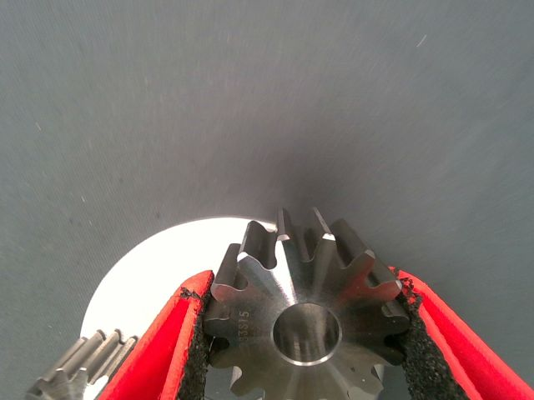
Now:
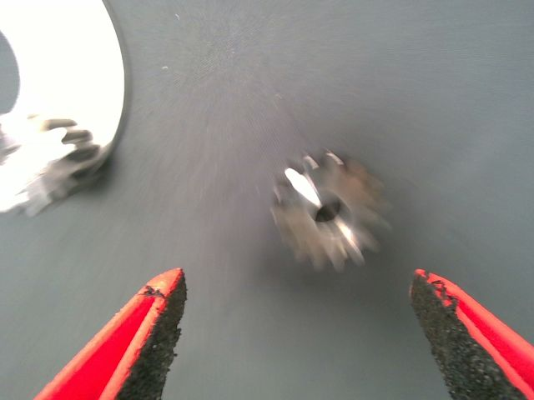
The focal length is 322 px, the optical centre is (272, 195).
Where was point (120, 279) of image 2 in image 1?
out of view
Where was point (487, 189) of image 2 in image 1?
out of view
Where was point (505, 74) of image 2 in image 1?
out of view
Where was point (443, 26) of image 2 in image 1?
out of view
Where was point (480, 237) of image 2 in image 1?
out of view
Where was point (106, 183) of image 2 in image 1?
out of view
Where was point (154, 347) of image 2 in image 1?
on the gripper
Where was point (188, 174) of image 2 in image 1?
out of view
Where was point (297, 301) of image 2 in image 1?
out of view
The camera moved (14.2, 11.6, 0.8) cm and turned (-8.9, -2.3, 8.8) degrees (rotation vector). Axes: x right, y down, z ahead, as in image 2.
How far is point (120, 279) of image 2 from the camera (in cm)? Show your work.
Same point in image 1: out of view, so can't triangulate
Depth ~ 19.1 cm
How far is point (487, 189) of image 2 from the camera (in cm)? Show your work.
Same point in image 1: out of view, so can't triangulate
Depth ~ 17.0 cm
